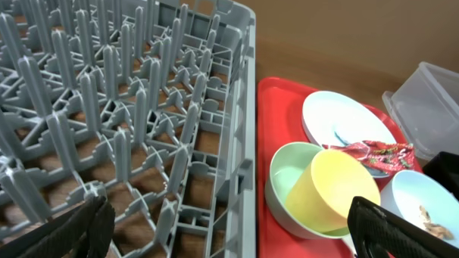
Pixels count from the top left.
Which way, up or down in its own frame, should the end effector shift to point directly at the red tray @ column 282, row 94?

Down.

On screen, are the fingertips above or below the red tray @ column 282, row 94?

Below.

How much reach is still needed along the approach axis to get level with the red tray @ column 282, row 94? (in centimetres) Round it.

37 cm.

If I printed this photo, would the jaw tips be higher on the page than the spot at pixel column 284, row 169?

No.

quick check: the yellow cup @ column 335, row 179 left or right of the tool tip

Right.

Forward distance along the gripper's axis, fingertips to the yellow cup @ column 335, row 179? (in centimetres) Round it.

13 cm.

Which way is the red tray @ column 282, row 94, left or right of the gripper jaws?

Right.

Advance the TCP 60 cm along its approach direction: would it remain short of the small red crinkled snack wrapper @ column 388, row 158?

No.

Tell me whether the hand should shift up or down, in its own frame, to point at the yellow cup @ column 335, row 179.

Down.

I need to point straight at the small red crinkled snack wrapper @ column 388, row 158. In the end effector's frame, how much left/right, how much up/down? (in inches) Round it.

10 in to the right and 6 in down.

